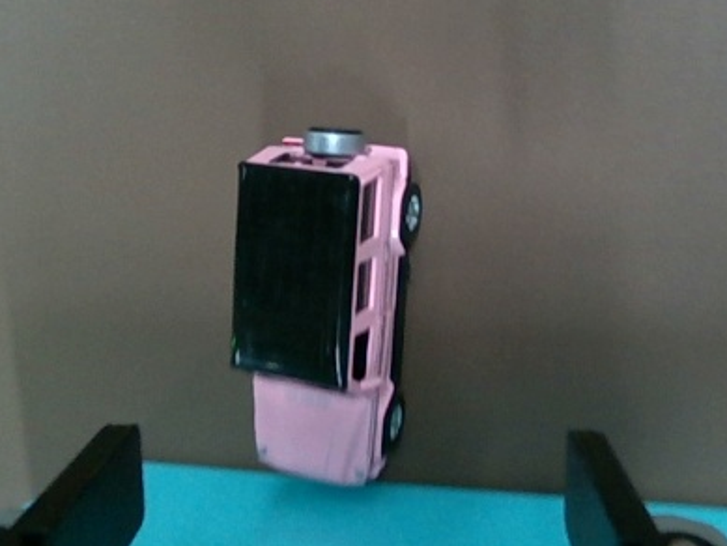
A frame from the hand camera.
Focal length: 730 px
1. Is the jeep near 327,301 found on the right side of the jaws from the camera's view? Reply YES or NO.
NO
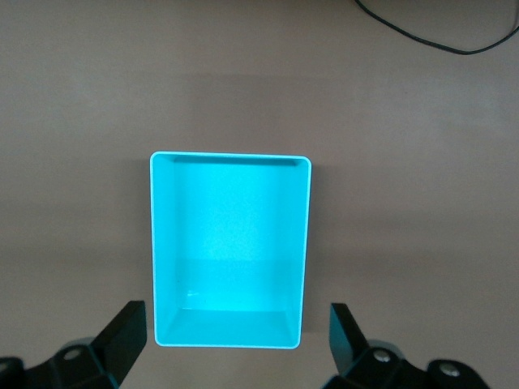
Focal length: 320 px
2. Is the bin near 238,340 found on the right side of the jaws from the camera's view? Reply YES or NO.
NO
